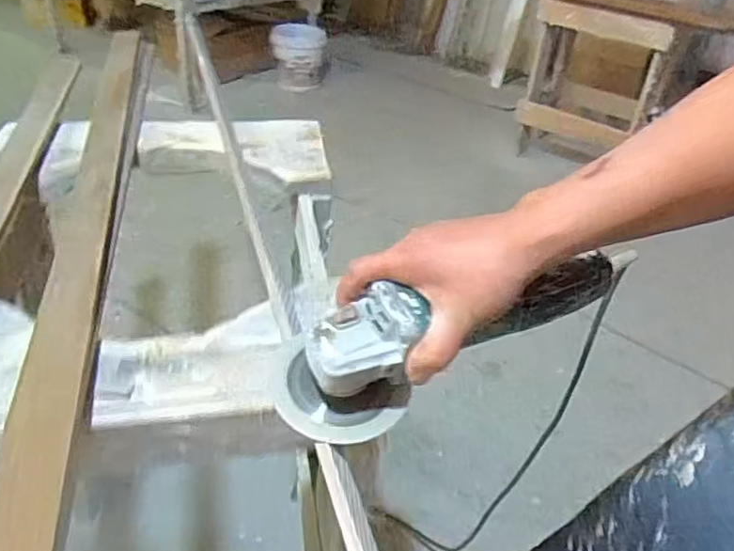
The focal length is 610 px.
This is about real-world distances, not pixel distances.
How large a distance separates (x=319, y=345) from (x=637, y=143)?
0.251 m

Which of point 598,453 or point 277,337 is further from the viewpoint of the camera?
point 598,453

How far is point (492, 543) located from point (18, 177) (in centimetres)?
101.8

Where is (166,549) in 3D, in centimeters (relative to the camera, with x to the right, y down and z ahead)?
(-36.6, 50.2, 114.3)

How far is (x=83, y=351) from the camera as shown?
51.7 cm

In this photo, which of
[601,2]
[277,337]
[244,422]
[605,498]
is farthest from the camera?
[601,2]

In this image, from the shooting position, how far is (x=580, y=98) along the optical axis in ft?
8.908

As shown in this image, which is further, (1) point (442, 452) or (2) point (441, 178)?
(2) point (441, 178)

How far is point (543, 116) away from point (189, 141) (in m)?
1.967

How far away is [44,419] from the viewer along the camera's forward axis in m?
0.462

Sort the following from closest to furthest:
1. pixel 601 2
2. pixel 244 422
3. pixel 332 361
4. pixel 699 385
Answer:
pixel 332 361, pixel 244 422, pixel 699 385, pixel 601 2

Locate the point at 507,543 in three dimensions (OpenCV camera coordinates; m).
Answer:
(0.273, 0.523, 1.181)

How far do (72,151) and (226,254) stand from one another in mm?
1058

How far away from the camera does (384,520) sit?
118.7 cm

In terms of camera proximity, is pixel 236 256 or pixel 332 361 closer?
pixel 332 361

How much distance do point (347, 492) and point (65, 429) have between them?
214mm

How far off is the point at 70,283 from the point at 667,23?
2265 mm

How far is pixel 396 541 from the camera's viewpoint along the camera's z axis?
1.164 m

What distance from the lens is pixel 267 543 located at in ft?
3.746

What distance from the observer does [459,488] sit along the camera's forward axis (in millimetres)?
1262

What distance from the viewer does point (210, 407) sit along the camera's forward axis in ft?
1.642

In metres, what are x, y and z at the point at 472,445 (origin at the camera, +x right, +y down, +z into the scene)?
(0.229, 0.369, 1.321)

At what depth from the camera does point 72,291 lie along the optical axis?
1.844 feet
